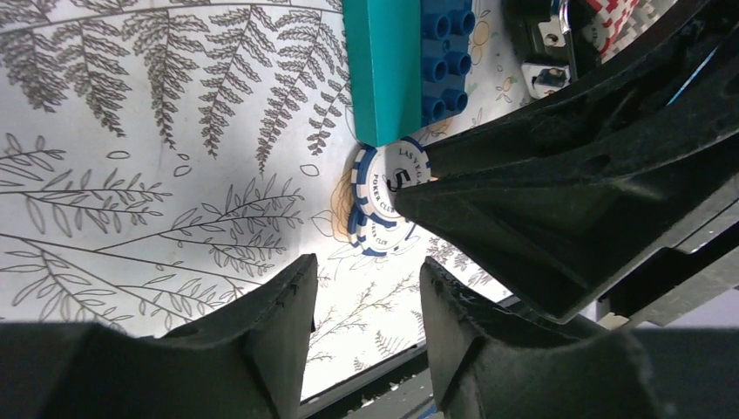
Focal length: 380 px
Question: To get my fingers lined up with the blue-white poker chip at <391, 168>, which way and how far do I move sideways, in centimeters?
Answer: 1.1cm to the right

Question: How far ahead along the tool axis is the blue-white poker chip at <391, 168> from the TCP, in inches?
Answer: 1.4in

